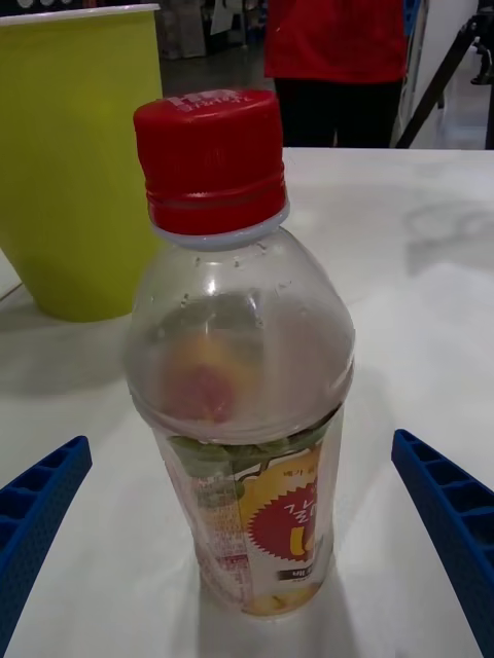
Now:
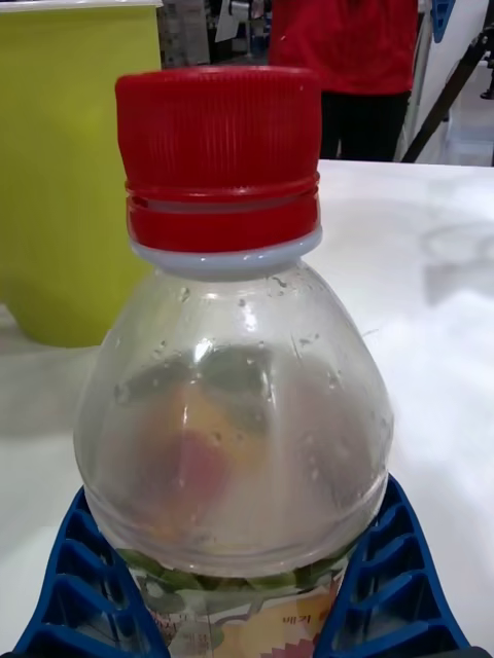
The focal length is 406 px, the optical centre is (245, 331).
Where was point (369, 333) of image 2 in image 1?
[354, 302]
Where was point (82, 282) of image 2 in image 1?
[96, 260]
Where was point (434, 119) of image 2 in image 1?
[426, 107]
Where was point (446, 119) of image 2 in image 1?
[440, 106]
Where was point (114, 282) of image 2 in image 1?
[125, 260]
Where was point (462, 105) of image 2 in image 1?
[457, 91]
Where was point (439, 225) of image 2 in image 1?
[424, 206]
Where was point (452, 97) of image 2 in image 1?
[443, 83]
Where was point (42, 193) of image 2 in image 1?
[61, 180]
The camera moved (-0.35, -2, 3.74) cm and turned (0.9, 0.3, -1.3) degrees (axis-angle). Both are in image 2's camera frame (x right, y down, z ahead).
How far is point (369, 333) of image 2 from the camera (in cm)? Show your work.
Same point in image 1: (354, 302)
Lens distortion: small
With the camera's turn undone = (354, 302) rotated by (-0.9, -0.3, 1.3) degrees = (352, 311)
Parallax in y = 311 − 333 = -22 px
Pixels from centre = 311 − 331 = -20 px
Depth = (focal length × move down − pixels from centre × move ahead) ÷ parallax = (406 × (-2) − (-20) × 3.74) ÷ (-22) = (-812 − (-74.8)) ÷ (-22) = -737.2 ÷ (-22) = 33.5 cm
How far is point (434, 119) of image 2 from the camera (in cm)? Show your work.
Same point in image 1: (426, 107)
Lens distortion: small
With the camera's turn undone = (426, 107) rotated by (-0.9, -0.3, 1.3) degrees = (427, 120)
Parallax in x = 427 − 434 = -7 px, too small to triangulate
Estimated depth ≈ 106.3 cm
